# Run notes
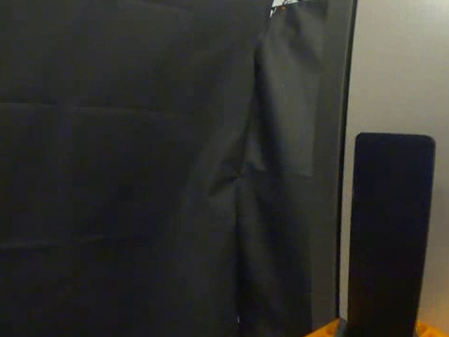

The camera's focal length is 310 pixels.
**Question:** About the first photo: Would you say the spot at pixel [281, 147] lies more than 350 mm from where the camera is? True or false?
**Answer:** True.

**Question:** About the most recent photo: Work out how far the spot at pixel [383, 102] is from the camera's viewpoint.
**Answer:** About 138 mm.

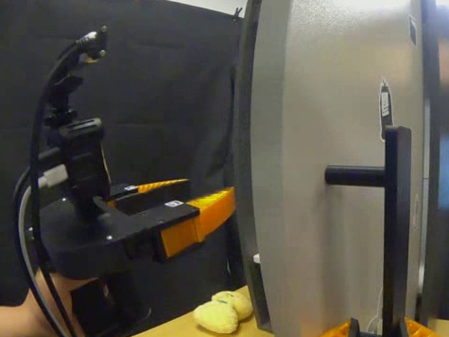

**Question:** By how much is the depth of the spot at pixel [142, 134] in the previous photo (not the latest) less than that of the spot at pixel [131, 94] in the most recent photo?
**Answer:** 326 mm.

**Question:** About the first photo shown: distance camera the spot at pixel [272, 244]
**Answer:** About 835 mm.

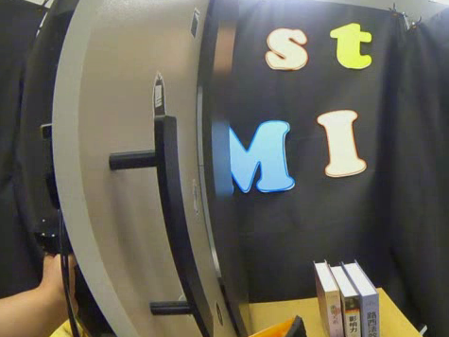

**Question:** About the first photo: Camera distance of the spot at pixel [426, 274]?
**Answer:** About 119 mm.

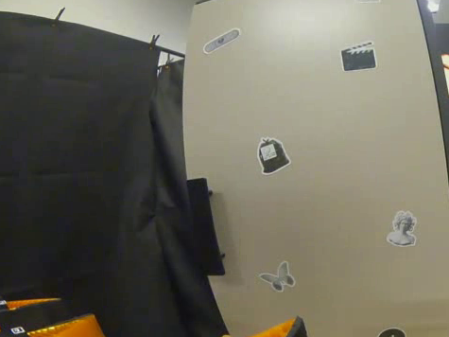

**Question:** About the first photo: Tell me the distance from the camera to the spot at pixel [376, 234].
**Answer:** About 101 mm.

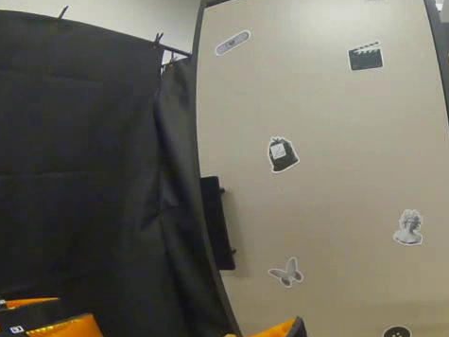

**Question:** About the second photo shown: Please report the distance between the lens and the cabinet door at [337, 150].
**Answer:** About 133 mm.

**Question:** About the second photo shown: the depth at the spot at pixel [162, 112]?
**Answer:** About 1265 mm.

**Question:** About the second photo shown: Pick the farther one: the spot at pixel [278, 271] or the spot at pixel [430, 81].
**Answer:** The spot at pixel [430, 81].

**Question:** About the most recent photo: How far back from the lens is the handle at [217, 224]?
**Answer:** About 455 mm.

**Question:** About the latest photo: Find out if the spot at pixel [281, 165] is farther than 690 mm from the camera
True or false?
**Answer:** False.

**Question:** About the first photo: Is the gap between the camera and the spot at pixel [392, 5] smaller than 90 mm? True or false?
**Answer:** False.

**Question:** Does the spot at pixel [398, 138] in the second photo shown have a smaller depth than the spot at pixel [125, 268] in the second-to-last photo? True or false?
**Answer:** True.

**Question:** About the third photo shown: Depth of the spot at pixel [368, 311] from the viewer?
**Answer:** About 461 mm.

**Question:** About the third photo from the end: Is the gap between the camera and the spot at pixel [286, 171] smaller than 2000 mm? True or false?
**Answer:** True.

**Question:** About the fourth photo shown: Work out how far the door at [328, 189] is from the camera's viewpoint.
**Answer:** About 371 mm.

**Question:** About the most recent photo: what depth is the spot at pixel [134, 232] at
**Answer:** About 1104 mm.

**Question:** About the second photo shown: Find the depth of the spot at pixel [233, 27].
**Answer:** About 1426 mm.

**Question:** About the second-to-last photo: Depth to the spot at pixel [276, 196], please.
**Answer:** About 402 mm.

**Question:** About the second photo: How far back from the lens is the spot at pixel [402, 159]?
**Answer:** About 98 mm.

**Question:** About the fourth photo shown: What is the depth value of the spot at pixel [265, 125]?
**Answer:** About 411 mm.

